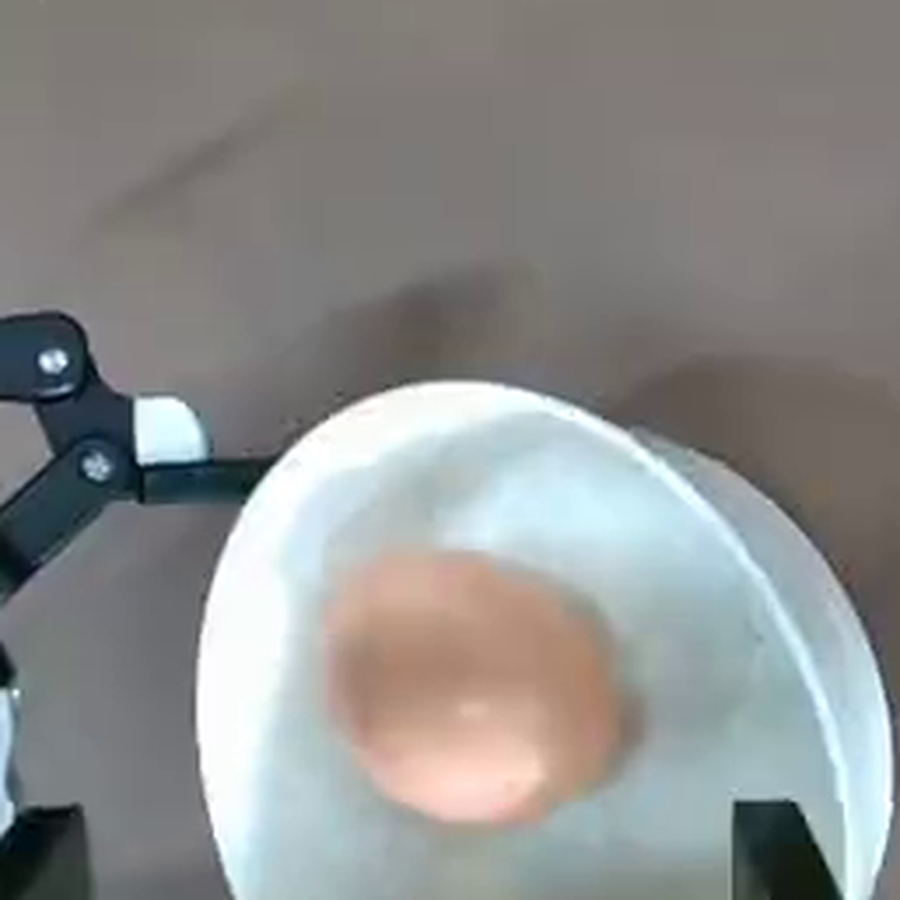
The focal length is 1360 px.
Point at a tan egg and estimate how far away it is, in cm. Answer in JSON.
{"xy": [471, 670], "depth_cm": 21.4}
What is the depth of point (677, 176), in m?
0.234
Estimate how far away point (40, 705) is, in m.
0.355
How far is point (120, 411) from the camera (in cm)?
21.1
